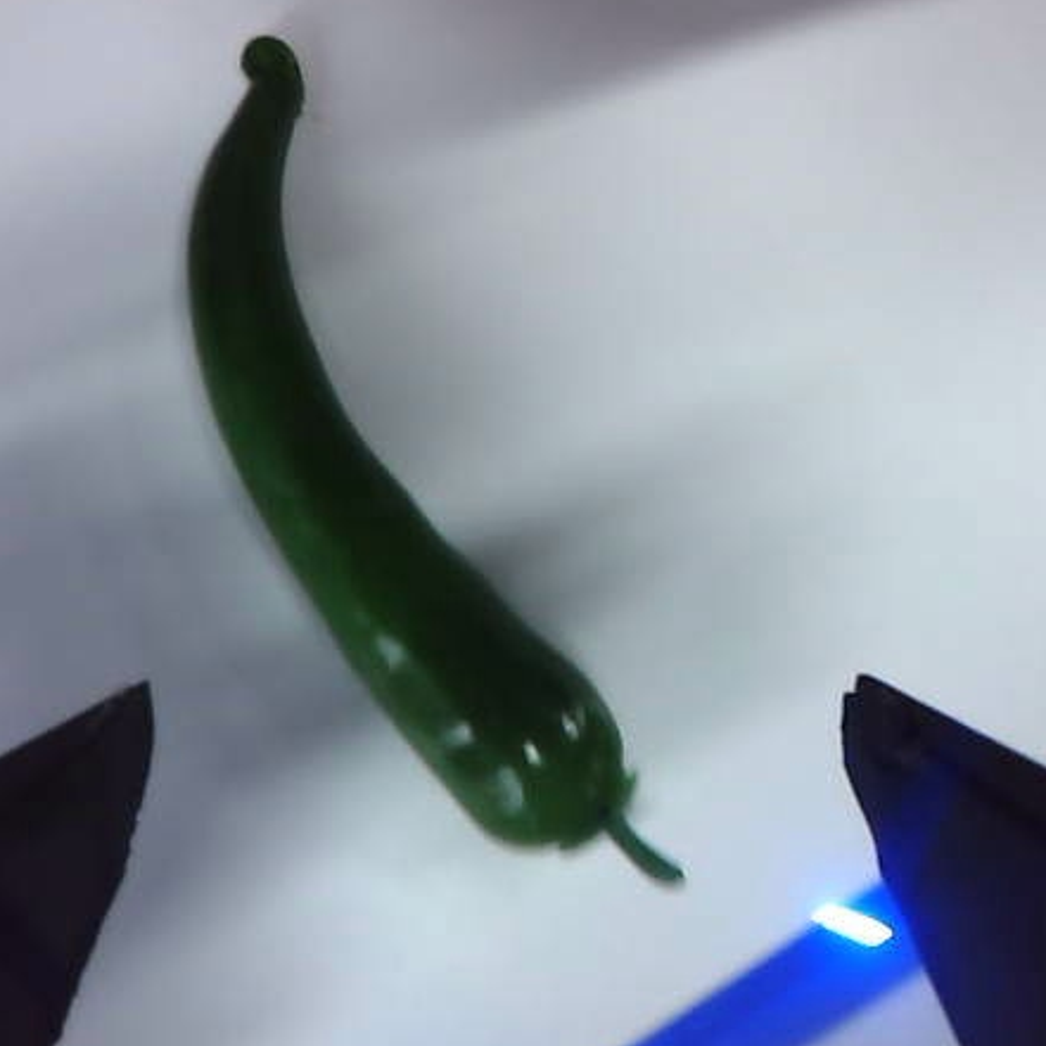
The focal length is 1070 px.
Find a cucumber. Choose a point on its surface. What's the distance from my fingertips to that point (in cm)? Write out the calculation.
Where the fingertips would meet: at (501, 717), depth ≈ 13.3 cm
Cucumber: at (361, 501), depth ≈ 18.0 cm
Forward = object depth - fingertip depth = 18.0 - 13.3 = 4.7 cm
Right of the fingertips ≈ -2.3 cm
Down from the fingertips ≈ -2.7 cm
Distance = sqrt(forward^2 + right^2 + down^2) = sqrt(4.7^2 + (-2.3)^2 + (-2.7)^2) = 5.9 cm
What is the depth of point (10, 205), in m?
0.206
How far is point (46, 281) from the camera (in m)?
0.206
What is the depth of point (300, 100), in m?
0.213
